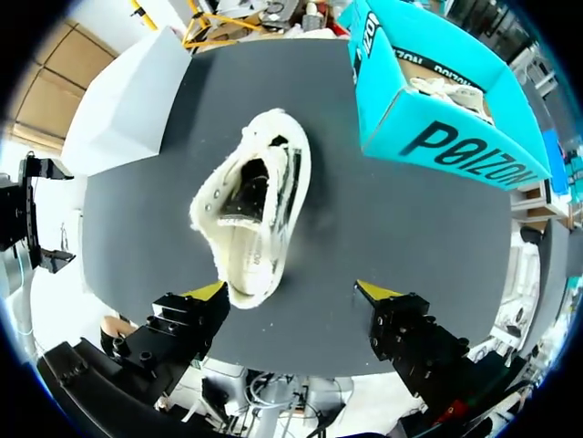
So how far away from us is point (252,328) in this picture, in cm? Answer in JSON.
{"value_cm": 26.1}
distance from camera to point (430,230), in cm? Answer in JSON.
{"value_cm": 24.8}
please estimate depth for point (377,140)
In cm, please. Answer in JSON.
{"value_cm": 21.2}
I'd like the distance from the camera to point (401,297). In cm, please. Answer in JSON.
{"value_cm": 7.9}
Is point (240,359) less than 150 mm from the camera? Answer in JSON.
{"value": false}
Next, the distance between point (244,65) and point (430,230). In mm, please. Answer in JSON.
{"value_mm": 466}
